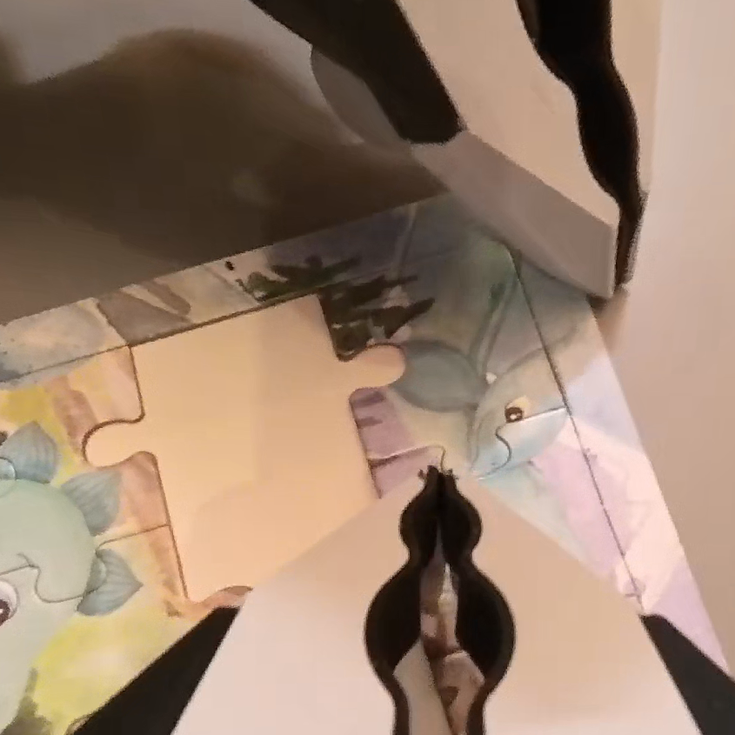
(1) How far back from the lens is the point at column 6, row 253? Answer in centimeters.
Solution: Around 19.7 cm.
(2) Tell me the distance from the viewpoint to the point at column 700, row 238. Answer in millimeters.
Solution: Around 174 mm.
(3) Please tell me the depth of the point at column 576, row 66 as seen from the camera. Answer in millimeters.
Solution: Around 143 mm.
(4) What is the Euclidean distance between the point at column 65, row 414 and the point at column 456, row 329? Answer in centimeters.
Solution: Around 9.5 cm.
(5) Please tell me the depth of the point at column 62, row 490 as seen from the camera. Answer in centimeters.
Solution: Around 16.8 cm.
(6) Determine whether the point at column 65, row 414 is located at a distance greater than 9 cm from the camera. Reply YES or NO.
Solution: YES.
